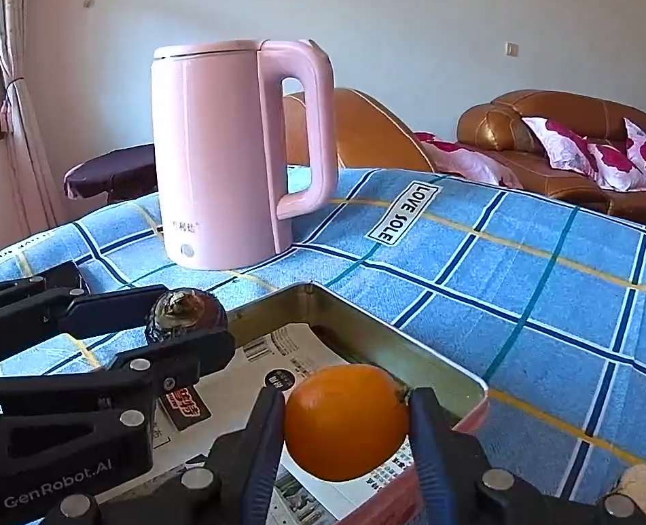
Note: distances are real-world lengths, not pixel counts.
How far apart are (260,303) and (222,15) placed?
7.081 feet

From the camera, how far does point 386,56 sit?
7.089 feet

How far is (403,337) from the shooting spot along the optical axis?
22.0 centimetres

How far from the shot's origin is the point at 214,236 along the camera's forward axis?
1.254 ft

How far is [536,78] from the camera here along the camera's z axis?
2.371m

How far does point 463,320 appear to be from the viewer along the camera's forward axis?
11.69 inches

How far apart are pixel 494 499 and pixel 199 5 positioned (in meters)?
2.359

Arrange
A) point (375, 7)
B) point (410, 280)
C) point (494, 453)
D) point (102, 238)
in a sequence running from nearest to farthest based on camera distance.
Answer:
point (494, 453), point (410, 280), point (102, 238), point (375, 7)

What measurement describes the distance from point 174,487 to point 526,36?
299.1 centimetres

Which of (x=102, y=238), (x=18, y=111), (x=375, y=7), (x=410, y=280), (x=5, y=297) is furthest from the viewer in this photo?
(x=375, y=7)

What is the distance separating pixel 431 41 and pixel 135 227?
2292 millimetres

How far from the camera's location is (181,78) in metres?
0.327

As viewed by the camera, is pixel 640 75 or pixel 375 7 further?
pixel 640 75

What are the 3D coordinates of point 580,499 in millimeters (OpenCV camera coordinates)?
(132, 120, 158)

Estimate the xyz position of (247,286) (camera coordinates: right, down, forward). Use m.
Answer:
(-0.065, 0.020, 0.354)

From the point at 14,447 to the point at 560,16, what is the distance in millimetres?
3251

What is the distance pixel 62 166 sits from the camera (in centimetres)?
199.7

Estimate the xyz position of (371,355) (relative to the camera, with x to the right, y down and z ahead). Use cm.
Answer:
(3.0, 5.8, 25.7)

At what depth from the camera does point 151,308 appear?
17.9 cm

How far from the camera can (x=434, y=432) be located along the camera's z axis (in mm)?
87

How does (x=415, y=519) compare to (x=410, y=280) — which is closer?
(x=415, y=519)

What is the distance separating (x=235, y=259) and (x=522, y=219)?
0.277 metres
